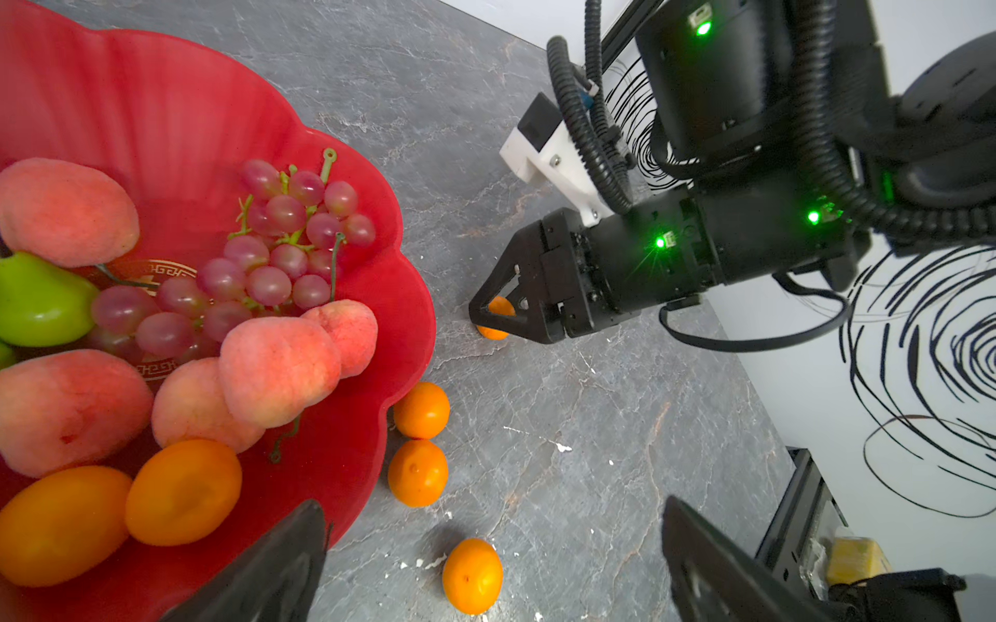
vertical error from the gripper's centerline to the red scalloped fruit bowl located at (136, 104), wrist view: Up by 9.8 cm.
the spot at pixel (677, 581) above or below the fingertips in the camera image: Below.
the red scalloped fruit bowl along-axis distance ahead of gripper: 14.4 cm.
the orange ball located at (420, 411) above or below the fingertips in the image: Above.
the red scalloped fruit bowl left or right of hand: Left.
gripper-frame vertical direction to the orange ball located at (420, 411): Down.
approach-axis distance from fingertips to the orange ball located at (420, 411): 9.5 cm.
